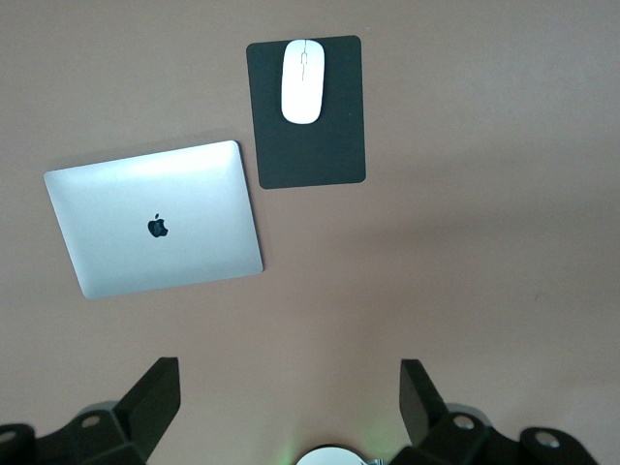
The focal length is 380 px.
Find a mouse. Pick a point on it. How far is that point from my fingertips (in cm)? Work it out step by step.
Where the fingertips would meet: pixel (289, 378), depth ≈ 16.4 cm
Mouse: pixel (302, 67), depth ≈ 52.3 cm
Ahead = object depth - fingertip depth = 52.3 - 16.4 = 35.9 cm
Right of the fingertips ≈ -0.4 cm
Down from the fingertips ≈ -29.9 cm
Total distance = √(ahead² + right² + down²) = √(35.9² + (-0.4)² + (-29.9)²) = 46.7 cm
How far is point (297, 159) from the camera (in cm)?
57.4
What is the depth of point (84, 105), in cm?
55.2
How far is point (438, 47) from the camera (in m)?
0.536
